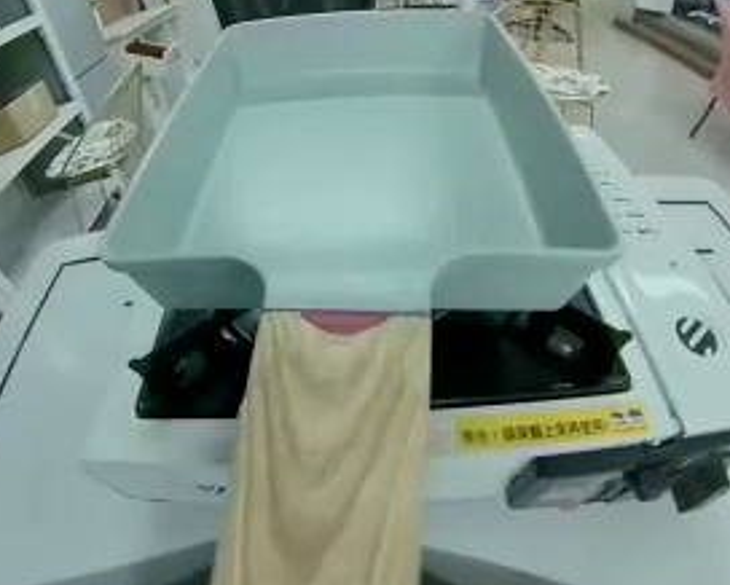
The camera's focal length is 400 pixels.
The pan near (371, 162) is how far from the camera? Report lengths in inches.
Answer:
6.7 in.
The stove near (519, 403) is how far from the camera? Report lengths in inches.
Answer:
6.2 in.
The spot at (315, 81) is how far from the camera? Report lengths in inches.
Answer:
8.0 in.
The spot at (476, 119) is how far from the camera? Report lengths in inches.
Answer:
7.4 in.
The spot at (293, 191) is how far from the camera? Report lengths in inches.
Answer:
6.4 in.
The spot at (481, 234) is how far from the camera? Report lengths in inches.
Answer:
6.0 in.
